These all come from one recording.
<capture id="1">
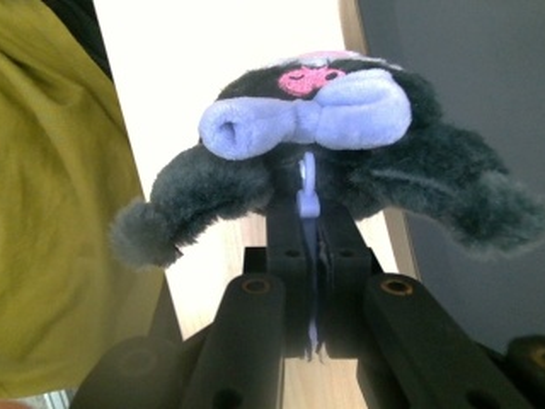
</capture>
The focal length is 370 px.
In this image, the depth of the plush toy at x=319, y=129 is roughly 3.4 inches.
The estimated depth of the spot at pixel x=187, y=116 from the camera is 8.1 inches.
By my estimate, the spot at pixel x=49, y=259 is 11.0 inches from the camera.
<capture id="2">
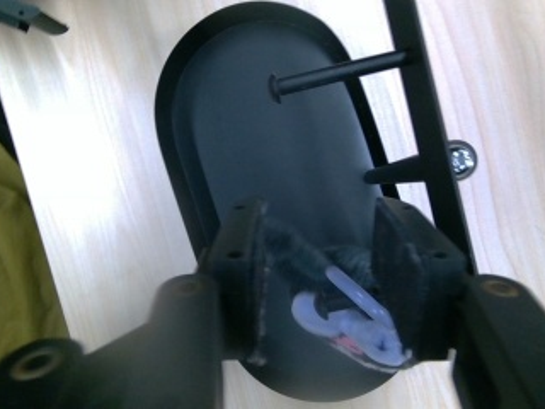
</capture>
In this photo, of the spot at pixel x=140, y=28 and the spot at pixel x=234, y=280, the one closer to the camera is the spot at pixel x=234, y=280.
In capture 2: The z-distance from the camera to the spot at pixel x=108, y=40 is 12.1 inches.
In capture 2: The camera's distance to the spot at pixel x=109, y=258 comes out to 12.6 inches.
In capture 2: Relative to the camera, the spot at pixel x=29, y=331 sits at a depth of 14.5 inches.
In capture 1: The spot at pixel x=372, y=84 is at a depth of 3.3 inches.
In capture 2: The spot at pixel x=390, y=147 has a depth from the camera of 11.3 inches.
